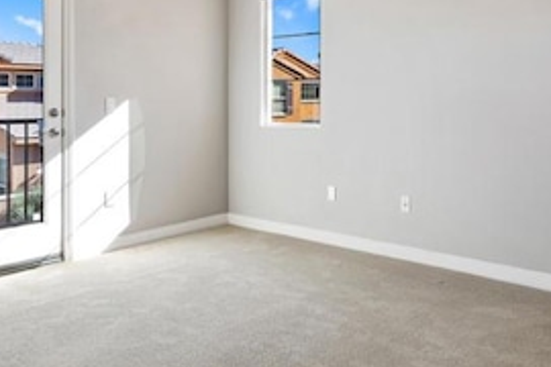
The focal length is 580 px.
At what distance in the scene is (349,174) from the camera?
4657 millimetres

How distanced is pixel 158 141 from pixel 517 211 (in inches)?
116

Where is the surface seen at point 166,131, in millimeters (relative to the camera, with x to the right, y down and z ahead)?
(-926, -478, 5097)

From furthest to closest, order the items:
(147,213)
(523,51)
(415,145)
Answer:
(147,213)
(415,145)
(523,51)

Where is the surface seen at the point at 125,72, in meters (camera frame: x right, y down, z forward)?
(-1.20, -0.93, 4.74)

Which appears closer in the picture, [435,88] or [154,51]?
[435,88]

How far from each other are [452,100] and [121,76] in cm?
261

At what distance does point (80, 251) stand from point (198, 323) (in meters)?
1.77

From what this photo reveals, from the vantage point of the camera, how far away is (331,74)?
4659 mm

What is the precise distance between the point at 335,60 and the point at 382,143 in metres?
0.80

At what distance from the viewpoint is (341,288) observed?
3763 mm

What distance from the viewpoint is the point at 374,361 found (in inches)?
108

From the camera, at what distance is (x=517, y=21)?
138 inches

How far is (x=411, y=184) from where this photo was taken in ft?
14.0

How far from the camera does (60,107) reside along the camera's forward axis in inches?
173

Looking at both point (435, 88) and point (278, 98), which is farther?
point (278, 98)

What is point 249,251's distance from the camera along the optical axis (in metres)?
4.66

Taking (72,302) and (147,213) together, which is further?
(147,213)

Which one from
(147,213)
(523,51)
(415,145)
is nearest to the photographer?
(523,51)

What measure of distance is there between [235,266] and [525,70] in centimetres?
240

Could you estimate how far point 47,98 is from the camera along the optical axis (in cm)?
432

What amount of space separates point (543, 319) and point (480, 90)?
148 centimetres

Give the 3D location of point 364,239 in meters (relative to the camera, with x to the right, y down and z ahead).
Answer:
(0.72, 0.42, 4.62)
